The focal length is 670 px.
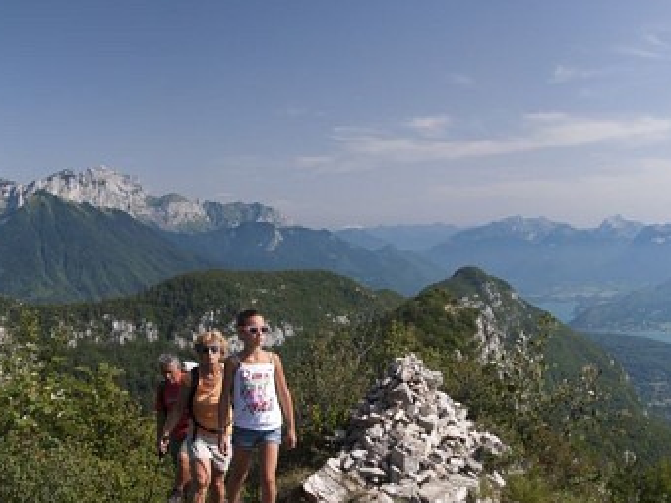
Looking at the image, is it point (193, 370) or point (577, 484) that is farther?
point (577, 484)

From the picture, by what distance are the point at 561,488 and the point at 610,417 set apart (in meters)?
15.2

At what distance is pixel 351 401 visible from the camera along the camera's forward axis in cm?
1849

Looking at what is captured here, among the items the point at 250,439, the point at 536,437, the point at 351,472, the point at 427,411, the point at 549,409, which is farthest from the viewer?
the point at 549,409

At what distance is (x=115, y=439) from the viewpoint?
19.3 metres

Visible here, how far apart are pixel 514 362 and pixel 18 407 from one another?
16.9 m

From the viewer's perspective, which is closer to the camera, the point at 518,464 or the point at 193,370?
the point at 193,370

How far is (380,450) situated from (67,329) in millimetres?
9096

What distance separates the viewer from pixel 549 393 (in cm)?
2505

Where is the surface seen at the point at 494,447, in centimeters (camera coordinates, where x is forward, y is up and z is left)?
(1542, -422, -319)

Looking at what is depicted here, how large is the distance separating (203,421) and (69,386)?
6.55 m

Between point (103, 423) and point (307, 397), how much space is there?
653 centimetres

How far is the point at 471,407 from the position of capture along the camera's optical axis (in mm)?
20391

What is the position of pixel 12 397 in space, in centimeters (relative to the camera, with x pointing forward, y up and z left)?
(1088, -263, 571)

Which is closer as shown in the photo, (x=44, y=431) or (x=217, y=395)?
(x=217, y=395)

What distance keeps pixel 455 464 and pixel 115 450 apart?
10.1 metres

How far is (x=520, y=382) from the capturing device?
898 inches

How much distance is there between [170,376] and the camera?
10.4 meters

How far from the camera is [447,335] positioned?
229ft

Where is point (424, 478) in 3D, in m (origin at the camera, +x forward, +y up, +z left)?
(12.31, -4.01, -1.43)

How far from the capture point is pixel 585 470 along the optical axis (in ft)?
63.4

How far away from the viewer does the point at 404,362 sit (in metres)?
17.1

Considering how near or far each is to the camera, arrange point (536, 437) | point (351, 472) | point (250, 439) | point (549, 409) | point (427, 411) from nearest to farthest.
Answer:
point (250, 439) < point (351, 472) < point (427, 411) < point (536, 437) < point (549, 409)
